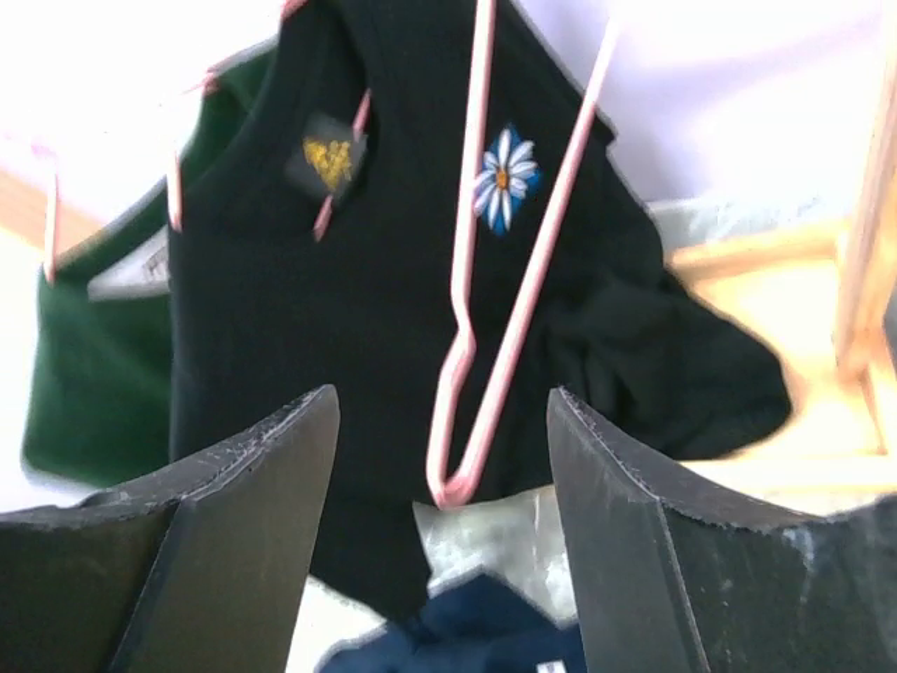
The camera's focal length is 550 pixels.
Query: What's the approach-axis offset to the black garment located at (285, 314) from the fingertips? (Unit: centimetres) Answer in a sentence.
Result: In the pointing direction, the distance still to close between the jaws and the black garment located at (285, 314) is 14.4 cm.
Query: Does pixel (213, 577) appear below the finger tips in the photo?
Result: Yes.
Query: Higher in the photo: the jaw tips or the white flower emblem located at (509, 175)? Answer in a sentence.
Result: The white flower emblem located at (509, 175) is higher in the photo.
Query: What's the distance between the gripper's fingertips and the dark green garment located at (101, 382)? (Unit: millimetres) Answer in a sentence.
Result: Measured from the fingertips, the dark green garment located at (101, 382) is 329 mm away.
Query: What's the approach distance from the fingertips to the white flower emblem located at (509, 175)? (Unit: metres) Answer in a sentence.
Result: For the fingertips to be even with the white flower emblem located at (509, 175), the arm must advance 0.341 m.
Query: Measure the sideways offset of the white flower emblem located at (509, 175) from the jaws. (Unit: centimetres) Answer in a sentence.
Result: The side-to-side move that centers the gripper on the white flower emblem located at (509, 175) is 4.7 cm right.
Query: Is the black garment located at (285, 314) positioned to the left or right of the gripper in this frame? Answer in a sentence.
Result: The black garment located at (285, 314) lies to the gripper's left.
